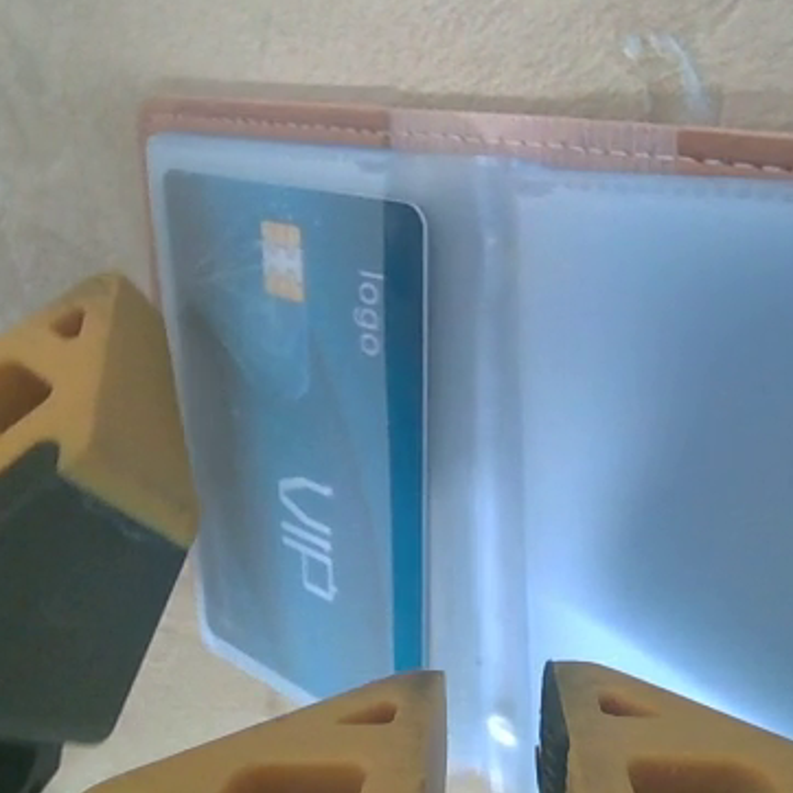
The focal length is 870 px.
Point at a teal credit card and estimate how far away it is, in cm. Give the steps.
Position in the image: (303, 445)
Endpoints: (292, 189), (292, 693)
Apparent size = 693 - 189 = 504 px
Real size ≈ 8.2 cm
Depth = focal length × real size / apparent size = 870 × 8.2 / 504 = 14.2 cm
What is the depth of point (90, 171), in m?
0.170
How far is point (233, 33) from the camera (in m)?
0.134
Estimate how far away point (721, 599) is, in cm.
10.4
